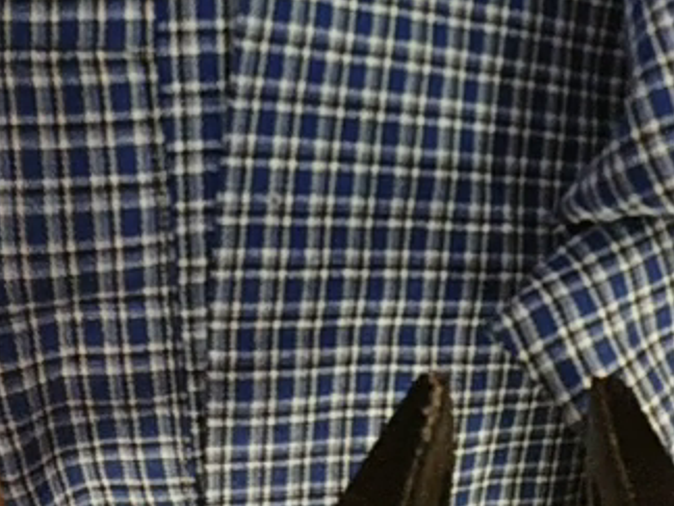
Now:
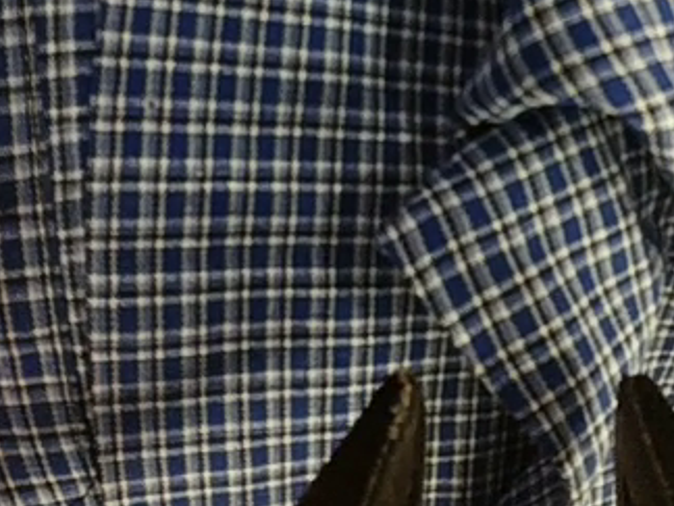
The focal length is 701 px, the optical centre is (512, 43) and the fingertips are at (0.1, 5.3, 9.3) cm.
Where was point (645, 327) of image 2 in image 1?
out of view
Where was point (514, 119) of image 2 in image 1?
[617, 220]
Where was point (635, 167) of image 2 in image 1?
out of view
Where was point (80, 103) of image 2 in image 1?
[206, 197]
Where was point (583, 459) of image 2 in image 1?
out of view
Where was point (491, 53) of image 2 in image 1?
[598, 165]
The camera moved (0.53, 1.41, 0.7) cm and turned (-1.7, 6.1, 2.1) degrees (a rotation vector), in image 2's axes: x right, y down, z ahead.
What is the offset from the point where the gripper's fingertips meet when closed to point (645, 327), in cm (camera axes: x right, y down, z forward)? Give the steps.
Match in image 1: out of view, so can't triangulate
Estimated depth ≈ 11.3 cm
Right of the camera ≈ 2.3 cm
Down from the camera ≈ 4.9 cm
From the fingertips = (right, down, depth) − fingertips = (2.3, 4.9, 11.3) − (0.1, 5.3, 9.3) = (2.2, -0.4, 2.0) cm
Would the fingertips close on that exact spot? no
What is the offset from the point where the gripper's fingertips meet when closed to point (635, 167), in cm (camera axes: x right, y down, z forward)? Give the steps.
Match in image 1: out of view, so can't triangulate
Estimated depth ≈ 11.3 cm
Right of the camera = (x − centre x) × depth / focal length = (635 − 512) × 11.3 / 701 = 2.0 cm
Down from the camera = (y − centre y) × depth / focal length = (167 − 43) × 11.3 / 701 = 2.0 cm
From the fingertips = (right, down, depth) − fingertips = (2.0, 2.0, 11.3) − (0.1, 5.3, 9.3) = (1.9, -3.3, 2.0) cm
Would the fingertips close on that exact spot? no
